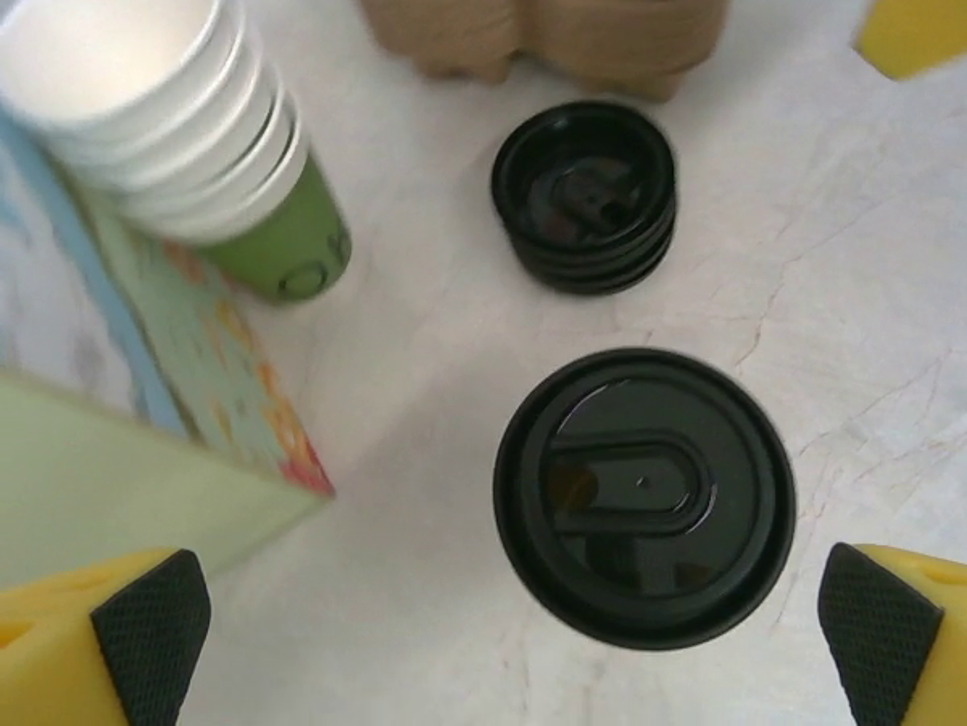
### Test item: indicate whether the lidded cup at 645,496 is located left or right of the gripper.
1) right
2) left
1

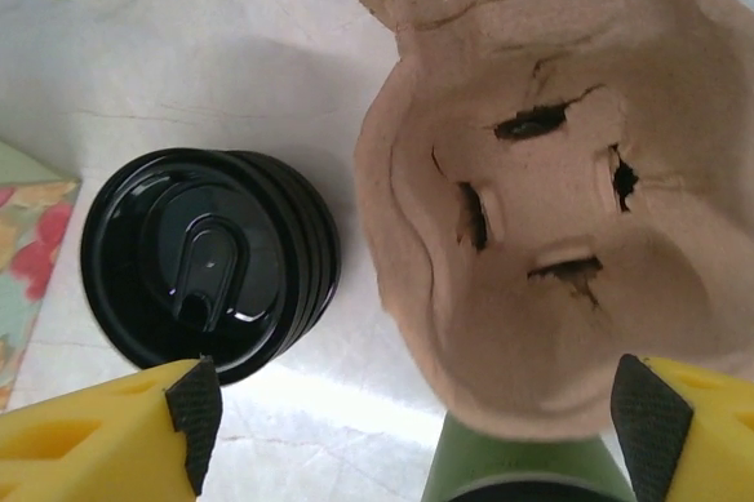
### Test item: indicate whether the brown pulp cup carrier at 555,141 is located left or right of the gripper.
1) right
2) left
1

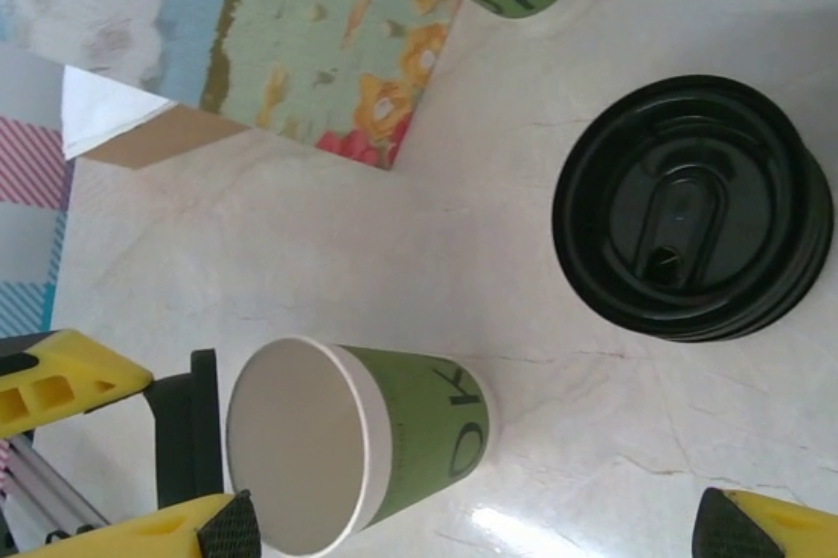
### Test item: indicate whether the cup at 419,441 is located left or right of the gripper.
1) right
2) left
2

